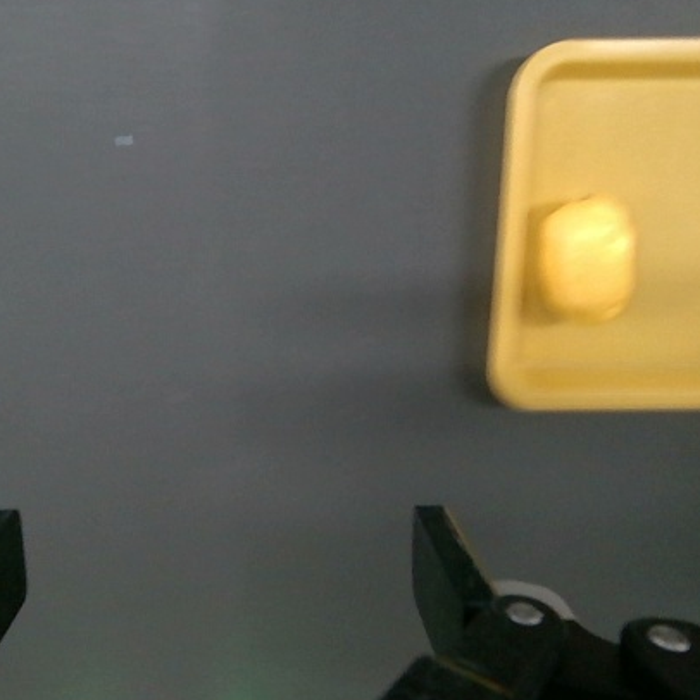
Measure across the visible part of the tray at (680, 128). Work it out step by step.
True size ≈ 26.7 cm
Edges: (648, 40), (648, 407)
Size in the image = 407 − 40 = 367 px
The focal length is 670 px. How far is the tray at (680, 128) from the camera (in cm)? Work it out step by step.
Depth = focal length × true size / size in the image = 670 × 26.7 / 367 = 48.7 cm
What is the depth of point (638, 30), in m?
0.464
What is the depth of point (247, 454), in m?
0.546
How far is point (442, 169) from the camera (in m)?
0.489
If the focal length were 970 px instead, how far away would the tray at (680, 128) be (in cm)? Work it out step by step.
Depth = focal length × true size / size in the image = 970 × 26.7 / 367 = 70.6 cm
